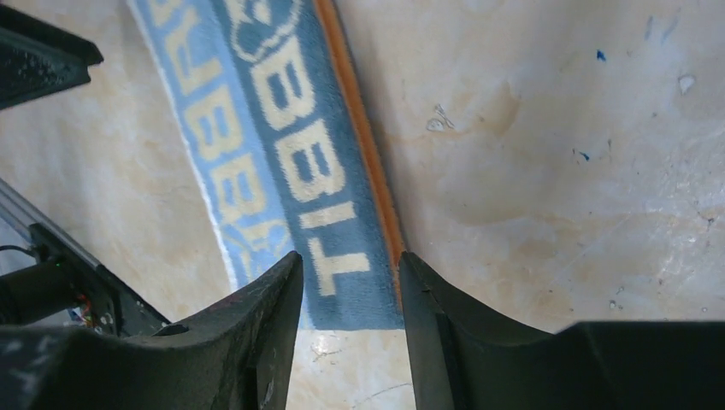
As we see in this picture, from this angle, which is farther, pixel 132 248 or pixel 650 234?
pixel 132 248

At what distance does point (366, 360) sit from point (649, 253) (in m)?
0.163

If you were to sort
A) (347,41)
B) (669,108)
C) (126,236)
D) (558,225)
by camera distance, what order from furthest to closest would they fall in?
(126,236)
(347,41)
(558,225)
(669,108)

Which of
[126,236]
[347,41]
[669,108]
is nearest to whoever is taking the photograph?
[669,108]

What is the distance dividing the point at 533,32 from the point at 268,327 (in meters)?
0.133

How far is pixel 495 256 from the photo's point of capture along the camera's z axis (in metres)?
0.167

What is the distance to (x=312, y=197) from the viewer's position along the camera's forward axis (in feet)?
0.630

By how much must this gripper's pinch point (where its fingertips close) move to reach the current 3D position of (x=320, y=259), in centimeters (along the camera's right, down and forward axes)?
(-1.9, 0.8, 5.3)

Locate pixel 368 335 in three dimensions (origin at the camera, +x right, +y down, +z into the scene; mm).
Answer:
(4, 78, 224)

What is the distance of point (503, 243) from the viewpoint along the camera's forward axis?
16.3cm

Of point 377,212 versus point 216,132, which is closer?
point 377,212

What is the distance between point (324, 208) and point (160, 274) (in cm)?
23.9

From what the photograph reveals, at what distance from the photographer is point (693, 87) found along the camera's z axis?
115 millimetres

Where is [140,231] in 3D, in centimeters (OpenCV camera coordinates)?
(-20.7, 2.2, 34.1)

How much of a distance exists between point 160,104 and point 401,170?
0.643 feet

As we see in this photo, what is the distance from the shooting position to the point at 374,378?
23.3cm

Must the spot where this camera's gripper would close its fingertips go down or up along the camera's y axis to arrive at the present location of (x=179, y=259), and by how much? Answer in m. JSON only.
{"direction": "down", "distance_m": 0.024}

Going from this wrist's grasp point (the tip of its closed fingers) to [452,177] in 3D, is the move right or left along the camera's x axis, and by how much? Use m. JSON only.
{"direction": "right", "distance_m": 0.044}

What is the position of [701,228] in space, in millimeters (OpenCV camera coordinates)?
(116, 7, 125)

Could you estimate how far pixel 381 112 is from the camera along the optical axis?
0.175 meters

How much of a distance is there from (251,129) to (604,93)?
161mm

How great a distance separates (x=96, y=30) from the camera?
0.923ft

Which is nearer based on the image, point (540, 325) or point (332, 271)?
point (540, 325)

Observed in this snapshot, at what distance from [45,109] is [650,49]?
19.35 inches

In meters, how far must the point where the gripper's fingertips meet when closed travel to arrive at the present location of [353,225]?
0.037

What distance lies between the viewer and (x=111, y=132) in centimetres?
31.6

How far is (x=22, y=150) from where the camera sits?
44.1 cm
